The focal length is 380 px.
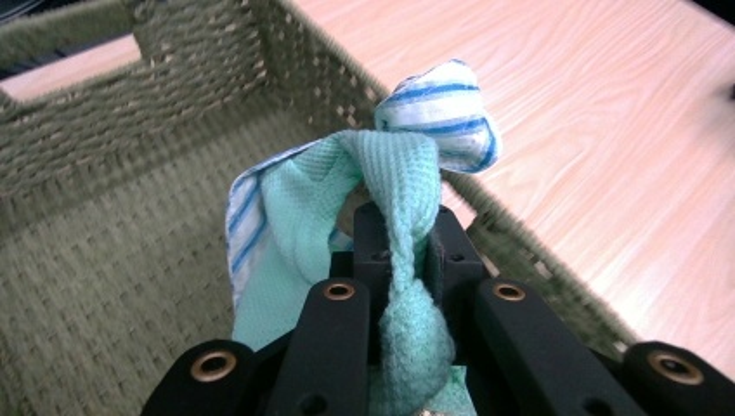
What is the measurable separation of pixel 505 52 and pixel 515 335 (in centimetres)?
42.4

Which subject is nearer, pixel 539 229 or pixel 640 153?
pixel 539 229

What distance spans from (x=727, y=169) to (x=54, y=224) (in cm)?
59.7

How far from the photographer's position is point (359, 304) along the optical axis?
6.9 cm

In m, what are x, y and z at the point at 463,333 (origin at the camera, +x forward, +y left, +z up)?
(0.083, -0.021, -0.028)

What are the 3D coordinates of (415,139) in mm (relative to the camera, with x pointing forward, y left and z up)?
(105, -13, 19)

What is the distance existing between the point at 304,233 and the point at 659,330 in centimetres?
30.2

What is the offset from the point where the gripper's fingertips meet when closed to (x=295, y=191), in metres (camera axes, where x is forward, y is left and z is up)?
(0.031, 0.037, 0.014)

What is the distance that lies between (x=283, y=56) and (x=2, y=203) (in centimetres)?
23.3

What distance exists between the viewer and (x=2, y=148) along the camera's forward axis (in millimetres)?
249

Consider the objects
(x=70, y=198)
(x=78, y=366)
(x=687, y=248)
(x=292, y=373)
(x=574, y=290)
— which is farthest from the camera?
(x=687, y=248)

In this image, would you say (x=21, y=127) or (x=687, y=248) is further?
(x=687, y=248)

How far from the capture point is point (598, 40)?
1.462 ft

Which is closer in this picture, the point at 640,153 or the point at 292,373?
the point at 292,373

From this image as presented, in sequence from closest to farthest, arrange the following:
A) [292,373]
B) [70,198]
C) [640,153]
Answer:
[292,373] → [70,198] → [640,153]

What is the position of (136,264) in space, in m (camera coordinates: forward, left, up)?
(0.265, 0.164, -0.040)

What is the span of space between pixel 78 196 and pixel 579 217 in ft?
1.334

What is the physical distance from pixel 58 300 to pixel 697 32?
72.4 centimetres

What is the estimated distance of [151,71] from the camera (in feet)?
0.892

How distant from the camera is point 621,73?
0.423 metres

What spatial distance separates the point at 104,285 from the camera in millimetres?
256

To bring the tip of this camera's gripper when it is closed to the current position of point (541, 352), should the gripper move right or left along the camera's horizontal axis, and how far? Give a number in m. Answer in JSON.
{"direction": "right", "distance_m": 0.017}

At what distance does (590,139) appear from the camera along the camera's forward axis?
1.213 feet

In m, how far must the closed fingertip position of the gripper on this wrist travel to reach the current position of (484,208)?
0.091

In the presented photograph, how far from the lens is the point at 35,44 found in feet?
0.700

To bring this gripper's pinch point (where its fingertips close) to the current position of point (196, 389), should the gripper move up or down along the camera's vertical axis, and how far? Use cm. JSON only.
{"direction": "down", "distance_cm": 1.8}

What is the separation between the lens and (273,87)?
1.142ft
